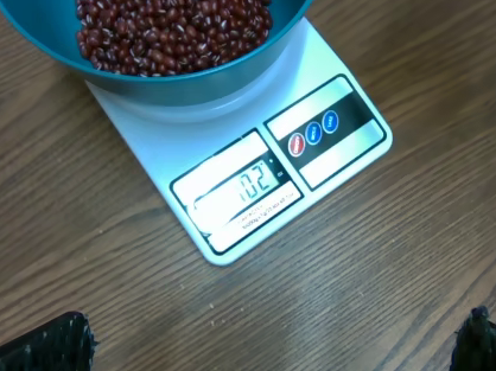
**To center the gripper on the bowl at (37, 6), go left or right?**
left

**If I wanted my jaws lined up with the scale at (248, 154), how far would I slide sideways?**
left by 21 mm

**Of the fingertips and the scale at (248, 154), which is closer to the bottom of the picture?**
the fingertips

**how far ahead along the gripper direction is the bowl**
156 mm

